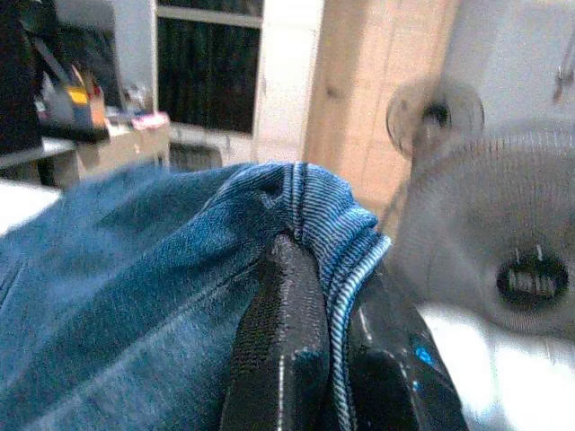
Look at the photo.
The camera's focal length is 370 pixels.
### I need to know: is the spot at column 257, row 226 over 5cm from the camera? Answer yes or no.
Yes.

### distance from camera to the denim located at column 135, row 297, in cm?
10.2cm.

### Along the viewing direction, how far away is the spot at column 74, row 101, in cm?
113.7cm.

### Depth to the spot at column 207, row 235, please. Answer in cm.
10.5cm.

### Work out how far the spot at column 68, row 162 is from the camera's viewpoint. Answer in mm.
1099mm.

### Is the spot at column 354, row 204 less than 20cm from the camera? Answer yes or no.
Yes.

